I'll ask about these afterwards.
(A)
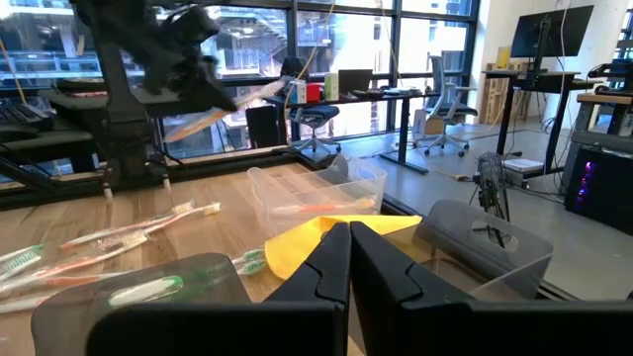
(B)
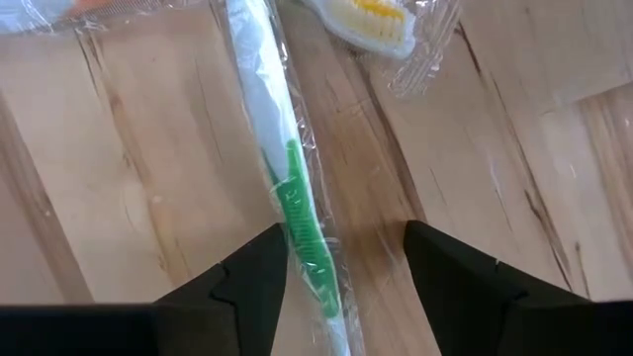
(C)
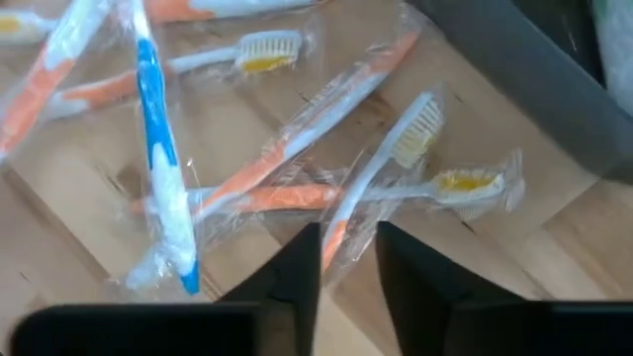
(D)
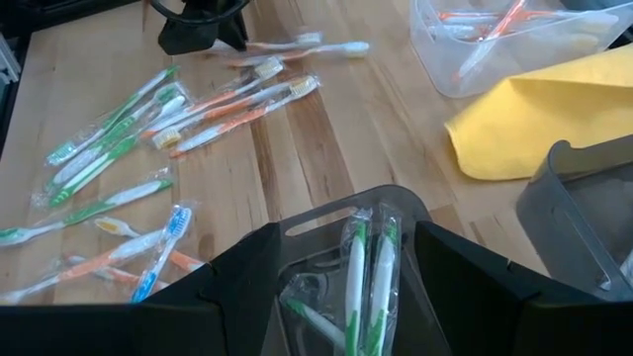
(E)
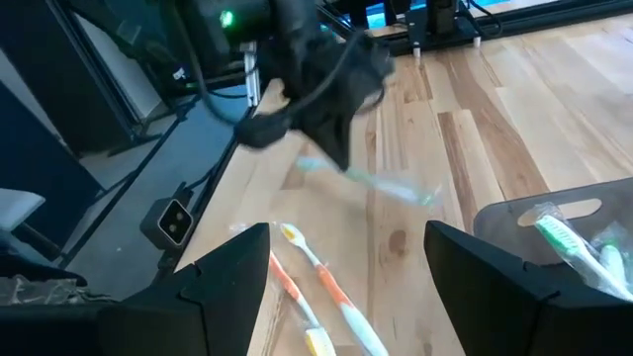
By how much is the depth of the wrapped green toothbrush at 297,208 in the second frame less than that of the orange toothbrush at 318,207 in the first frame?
16.9 in
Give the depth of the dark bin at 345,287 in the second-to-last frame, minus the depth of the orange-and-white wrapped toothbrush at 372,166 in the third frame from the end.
3.2 in
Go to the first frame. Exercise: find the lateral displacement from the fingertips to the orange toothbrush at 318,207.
left 0.7 in
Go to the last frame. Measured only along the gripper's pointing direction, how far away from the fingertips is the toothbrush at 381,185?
around 10.2 in
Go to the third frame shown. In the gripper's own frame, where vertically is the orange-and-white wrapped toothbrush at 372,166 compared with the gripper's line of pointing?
up 0.4 in
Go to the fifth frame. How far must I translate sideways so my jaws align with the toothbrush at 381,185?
right 2.3 in
